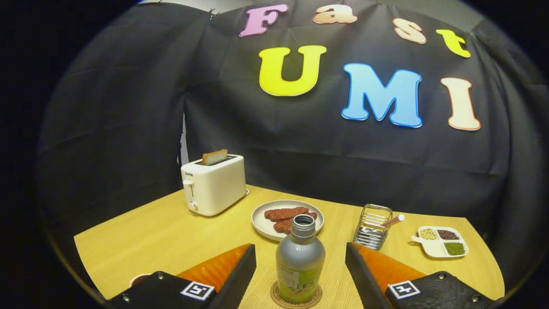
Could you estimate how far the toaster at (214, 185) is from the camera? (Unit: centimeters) About 51.6 centimeters from the camera.
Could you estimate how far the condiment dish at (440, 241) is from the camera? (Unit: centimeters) About 24.2 centimeters from the camera.
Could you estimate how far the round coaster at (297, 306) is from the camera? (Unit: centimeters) About 17.6 centimeters from the camera.
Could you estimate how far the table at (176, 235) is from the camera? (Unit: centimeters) About 39.8 centimeters from the camera.
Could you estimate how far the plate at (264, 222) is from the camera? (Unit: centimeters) About 44.0 centimeters from the camera.
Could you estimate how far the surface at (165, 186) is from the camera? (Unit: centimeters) About 95.4 centimeters from the camera.
